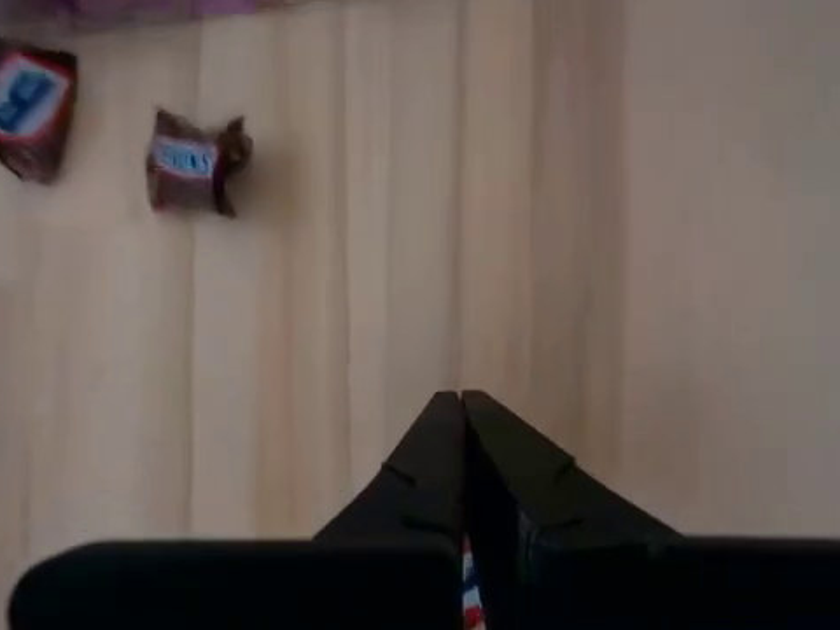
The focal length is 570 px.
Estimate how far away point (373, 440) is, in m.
0.18
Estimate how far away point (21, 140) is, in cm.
20.0
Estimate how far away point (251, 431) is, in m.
0.19
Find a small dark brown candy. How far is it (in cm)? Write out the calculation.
Location: (20, 125)
Opposite edges: (1, 162), (28, 46)
Size in pixels = √((28 − 1)² + (162 − 46)²) = 119 px
Actual size ≈ 4.2 cm
Depth = focal length × actual size / size in pixels = 570 × 4.2 / 119 = 20.1 cm
